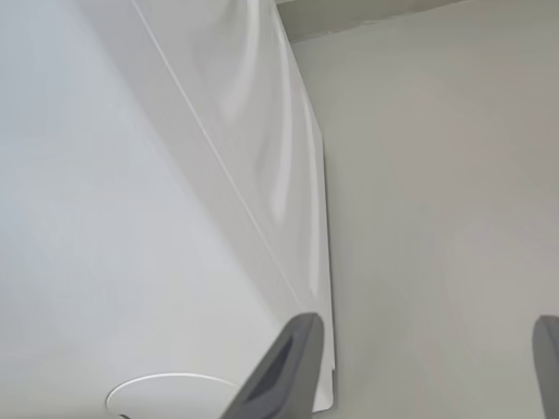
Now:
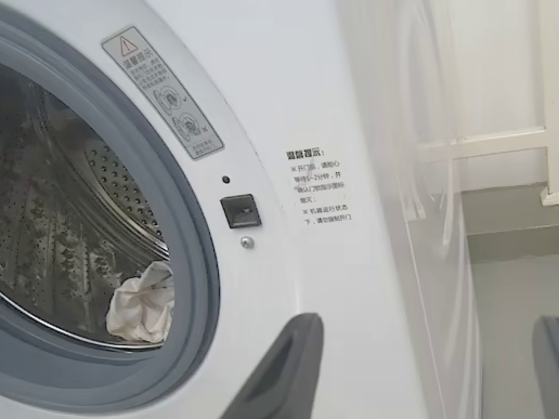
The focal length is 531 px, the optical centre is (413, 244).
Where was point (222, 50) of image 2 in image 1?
out of view
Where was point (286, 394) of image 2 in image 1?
on the gripper
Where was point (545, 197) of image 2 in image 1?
out of view
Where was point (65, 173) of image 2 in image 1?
out of view
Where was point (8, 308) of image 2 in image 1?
out of view
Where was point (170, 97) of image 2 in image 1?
out of view
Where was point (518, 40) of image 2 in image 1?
out of view
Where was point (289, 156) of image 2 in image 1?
out of view
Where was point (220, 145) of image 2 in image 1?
out of view
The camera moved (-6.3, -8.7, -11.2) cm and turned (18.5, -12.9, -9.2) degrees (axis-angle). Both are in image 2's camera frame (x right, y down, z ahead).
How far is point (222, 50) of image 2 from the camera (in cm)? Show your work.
Same point in image 1: out of view, so can't triangulate
Estimated depth ≈ 27.6 cm
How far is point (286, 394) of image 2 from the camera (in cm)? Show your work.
Same point in image 1: it moves with the camera, so can't triangulate
Estimated depth ≈ 8.3 cm
